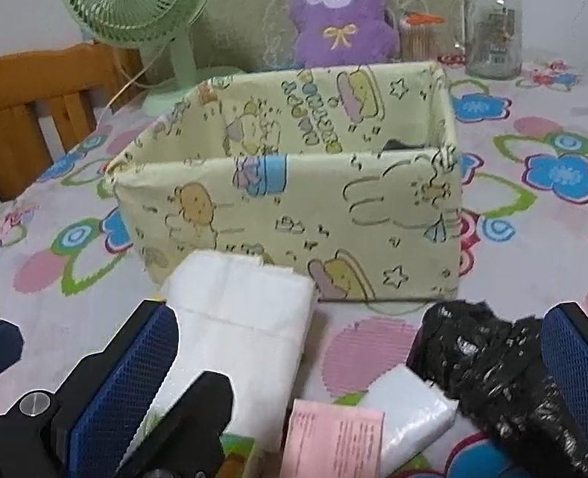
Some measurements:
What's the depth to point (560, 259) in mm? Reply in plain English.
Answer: Estimated at 256 mm.
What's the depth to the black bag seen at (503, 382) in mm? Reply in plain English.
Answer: Estimated at 168 mm.
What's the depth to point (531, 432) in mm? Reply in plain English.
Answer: Estimated at 150 mm.
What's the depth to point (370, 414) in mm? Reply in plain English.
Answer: Estimated at 179 mm.
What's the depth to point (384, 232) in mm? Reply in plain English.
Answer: Estimated at 227 mm.
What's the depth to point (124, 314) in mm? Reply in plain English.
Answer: Estimated at 295 mm.
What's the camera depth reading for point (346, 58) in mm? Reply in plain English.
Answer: Maybe 554 mm.
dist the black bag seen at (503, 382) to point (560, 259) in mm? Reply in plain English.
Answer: Estimated: 130 mm.
